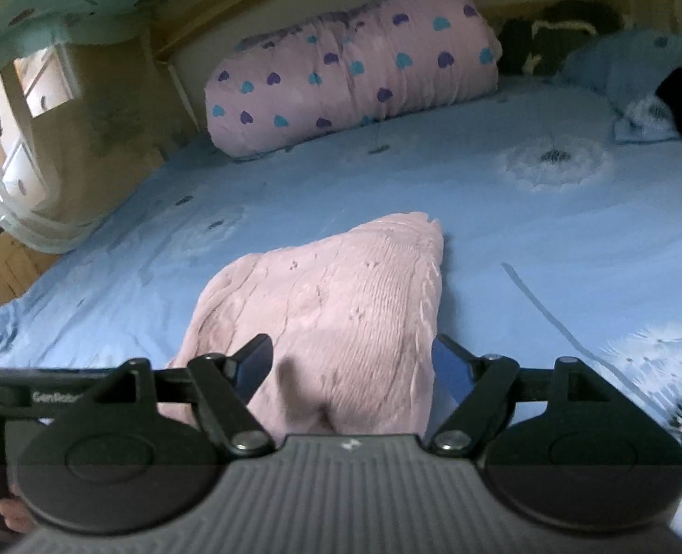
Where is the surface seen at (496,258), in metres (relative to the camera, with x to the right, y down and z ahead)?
(0.137, -0.015, 0.286)

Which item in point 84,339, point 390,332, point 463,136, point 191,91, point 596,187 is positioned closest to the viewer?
point 390,332

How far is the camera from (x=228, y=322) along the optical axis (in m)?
0.225

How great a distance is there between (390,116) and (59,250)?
3.889 feet

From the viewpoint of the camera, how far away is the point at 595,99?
521mm

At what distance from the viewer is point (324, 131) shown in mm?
903

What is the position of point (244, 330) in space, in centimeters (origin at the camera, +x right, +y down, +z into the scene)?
(-6.1, 3.4, 21.2)

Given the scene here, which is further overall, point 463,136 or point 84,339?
point 463,136

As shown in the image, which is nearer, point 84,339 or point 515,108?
point 84,339

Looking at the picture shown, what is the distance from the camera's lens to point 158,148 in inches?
56.15

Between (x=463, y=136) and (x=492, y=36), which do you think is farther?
(x=492, y=36)

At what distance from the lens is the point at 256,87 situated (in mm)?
849

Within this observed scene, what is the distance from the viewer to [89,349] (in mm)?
433

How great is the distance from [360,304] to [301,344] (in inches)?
1.52

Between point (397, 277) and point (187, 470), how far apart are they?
0.171 meters

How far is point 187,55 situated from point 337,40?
110.2cm

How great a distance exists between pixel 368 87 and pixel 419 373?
0.810m

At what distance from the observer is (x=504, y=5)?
92.6 centimetres

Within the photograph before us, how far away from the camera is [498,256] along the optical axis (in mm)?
287

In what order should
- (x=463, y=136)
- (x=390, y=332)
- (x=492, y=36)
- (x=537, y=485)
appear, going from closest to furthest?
(x=537, y=485) → (x=390, y=332) → (x=463, y=136) → (x=492, y=36)

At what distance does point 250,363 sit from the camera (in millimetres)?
112

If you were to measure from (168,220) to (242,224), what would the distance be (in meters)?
0.379

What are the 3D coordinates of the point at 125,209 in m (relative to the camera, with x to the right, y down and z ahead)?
(-0.851, -0.255, 1.154)
